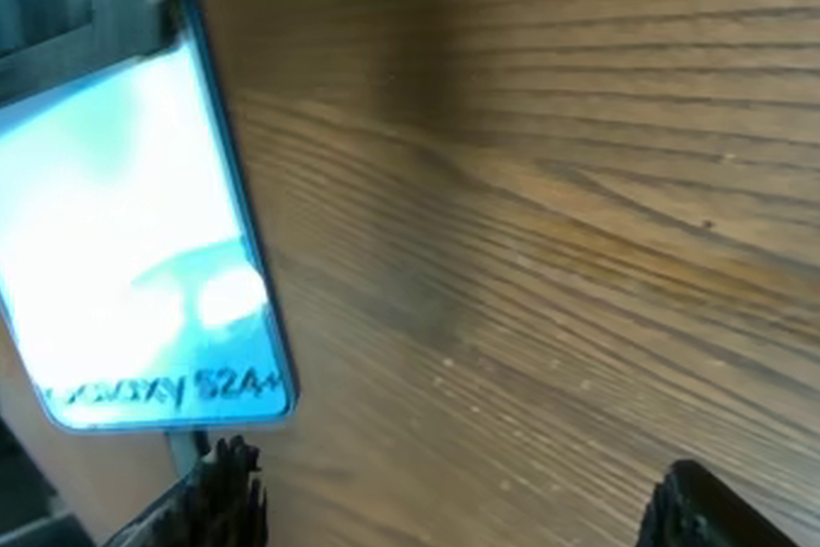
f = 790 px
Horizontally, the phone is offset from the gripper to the left.
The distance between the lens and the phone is 19.2cm.
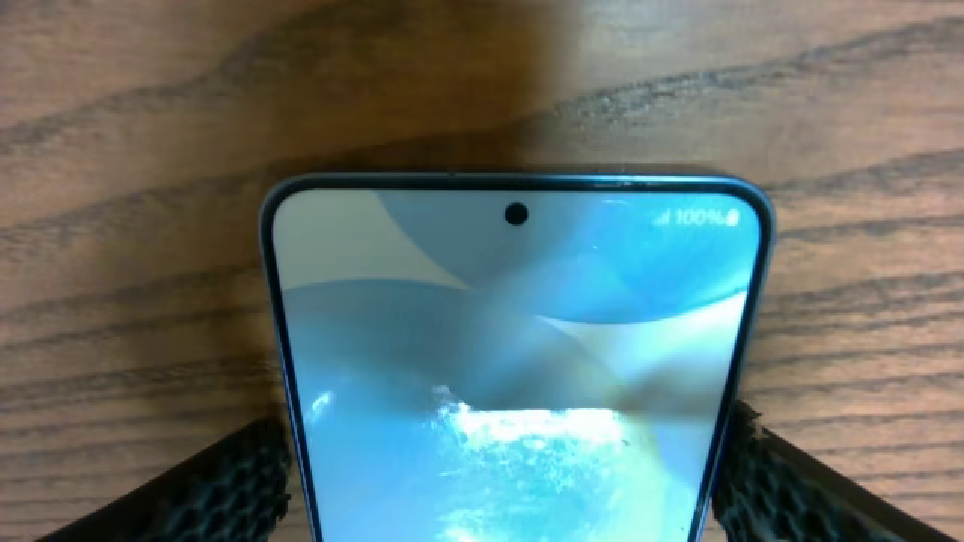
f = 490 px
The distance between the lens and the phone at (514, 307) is 7.8cm.
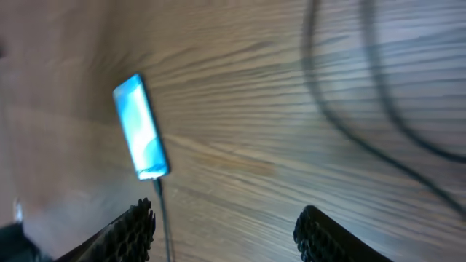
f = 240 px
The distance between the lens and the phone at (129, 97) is 37.1cm.
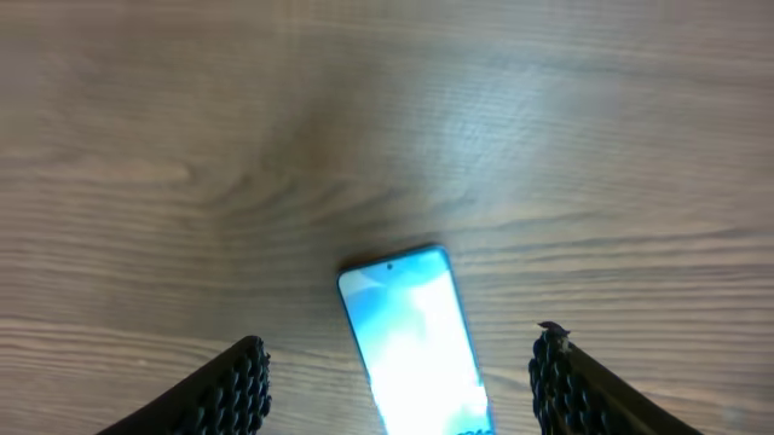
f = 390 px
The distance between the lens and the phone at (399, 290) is 26.1cm.
